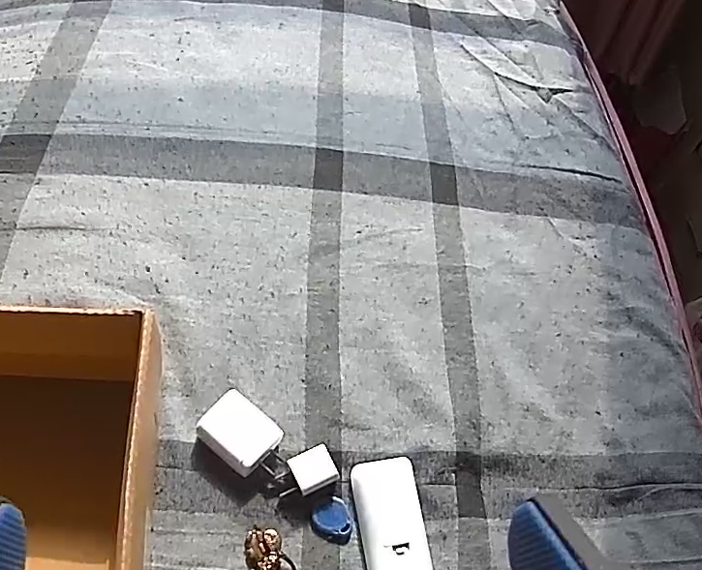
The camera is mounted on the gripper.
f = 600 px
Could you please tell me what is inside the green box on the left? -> The box is brown, not green, and its visible part looks empty.
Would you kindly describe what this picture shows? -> Two white plug adapters, a blue fob-like object, a long white device and a small gold-coloured item lie on a grey checked cloth beside an open cardboard box, with blue gripper tips at the edges.
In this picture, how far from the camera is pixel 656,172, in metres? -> 1.367
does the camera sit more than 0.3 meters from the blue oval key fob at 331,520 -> Yes
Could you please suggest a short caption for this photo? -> Small items on a checked bedspread
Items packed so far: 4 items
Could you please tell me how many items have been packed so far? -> 4 items
